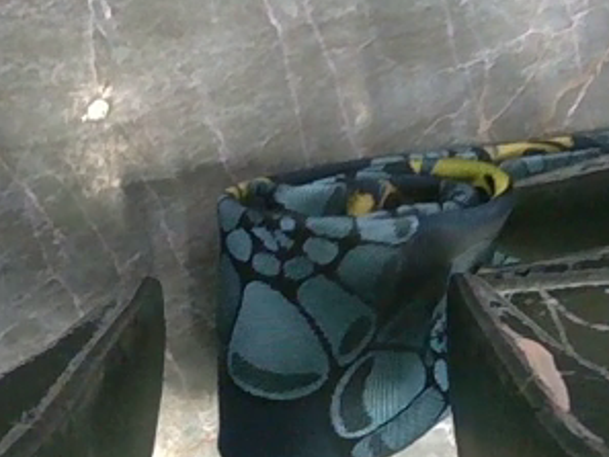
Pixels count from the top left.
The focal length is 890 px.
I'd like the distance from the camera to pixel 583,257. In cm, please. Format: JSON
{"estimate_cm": 14.7}
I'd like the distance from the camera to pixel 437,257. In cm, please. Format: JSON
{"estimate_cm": 14.5}
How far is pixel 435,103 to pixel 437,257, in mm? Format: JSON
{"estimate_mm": 49}
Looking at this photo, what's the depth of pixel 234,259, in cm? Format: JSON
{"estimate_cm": 13.8}
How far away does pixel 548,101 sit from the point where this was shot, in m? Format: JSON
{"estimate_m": 0.198}
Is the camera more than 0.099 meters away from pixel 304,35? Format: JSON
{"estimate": true}
